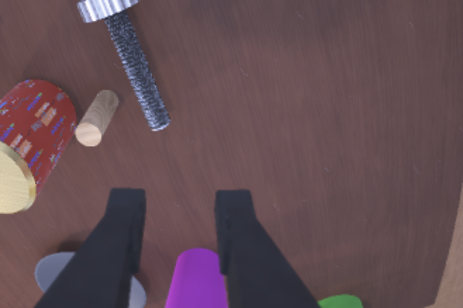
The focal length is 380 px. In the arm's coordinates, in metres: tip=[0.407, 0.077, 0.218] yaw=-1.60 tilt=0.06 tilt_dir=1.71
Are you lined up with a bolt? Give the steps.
Bolt: at (128, 47)
Spot straight below the gripper: (199, 21)
Offset right in the picture ≈ -0.054 m
Offset up in the picture ≈ -0.015 m
Picture right, in the arm's axes = (cos(yaw), sin(yaw)) = (cos(-1.60), sin(-1.60)) = (-0.029, -1.000)
Picture up, in the arm's axes = (-sin(yaw), cos(yaw)) = (1.000, -0.029)
Move = offset right × picture right + offset up × picture up = -0.054 × (-0.029, -1.000) + (-0.015) × (1.000, -0.029) = (-0.013, 0.054) m
New position = tip + move = (0.407, 0.077) + (-0.013, 0.054) = (0.394, 0.131) m
Distance to move = √((-0.013)² + 0.054²) = 0.056 m
Lined up (within 0.02 m)? 0.056 ≥ 0.02, so no
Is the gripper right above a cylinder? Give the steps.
Cylinder: at (97, 118)
Spot straight below the gripper: (199, 21)
Offset right in the picture ≈ -0.076 m
Offset up in the picture ≈ -0.066 m
Picture right, in the arm's axes = (cos(yaw), sin(yaw)) = (cos(-1.60), sin(-1.60)) = (-0.029, -1.000)
Picture up, in the arm's axes = (-sin(yaw), cos(yaw)) = (1.000, -0.029)
Move = offset right × picture right + offset up × picture up = -0.076 × (-0.029, -1.000) + (-0.066) × (1.000, -0.029) = (-0.064, 0.078) m
New position = tip + move = (0.407, 0.077) + (-0.064, 0.078) = (0.343, 0.155) m
Distance to move = √((-0.064)² + 0.078²) = 0.101 m
Lined up (within 0.02 m)? 0.101 ≥ 0.02, so no
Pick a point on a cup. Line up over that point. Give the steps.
Cup: at (196, 307)
Spot straight below the gripper: (199, 21)
Offset right in the picture ≈ 0.009 m
Offset up in the picture ≈ -0.252 m
Picture right, in the arm's axes = (cos(yaw), sin(yaw)) = (cos(-1.60), sin(-1.60)) = (-0.029, -1.000)
Picture up, in the arm's axes = (-sin(yaw), cos(yaw)) = (1.000, -0.029)
Move = offset right × picture right + offset up × picture up = 0.009 × (-0.029, -1.000) + (-0.252) × (1.000, -0.029) = (-0.252, -0.002) m
New position = tip + move = (0.407, 0.077) + (-0.252, -0.002) = (0.155, 0.075) m
Distance to move = √((-0.252)² + (-0.002)²) = 0.252 m
Lined up to begin with (within 0.02 m)? 0.252 ≥ 0.02, so no
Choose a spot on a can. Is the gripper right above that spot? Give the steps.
Can: at (16, 146)
Spot straight below the gripper: (199, 21)
Offset right in the picture ≈ -0.123 m
Offset up in the picture ≈ -0.065 m
Picture right, in the arm's axes = (cos(yaw), sin(yaw)) = (cos(-1.60), sin(-1.60)) = (-0.029, -1.000)
Picture up, in the arm's axes = (-sin(yaw), cos(yaw)) = (1.000, -0.029)
Move = offset right × picture right + offset up × picture up = -0.123 × (-0.029, -1.000) + (-0.065) × (1.000, -0.029) = (-0.061, 0.125) m
New position = tip + move = (0.407, 0.077) + (-0.061, 0.125) = (0.346, 0.202) m
Distance to move = √((-0.061)² + 0.125²) = 0.139 m
Lined up (within 0.02 m)? 0.139 ≥ 0.02, so no
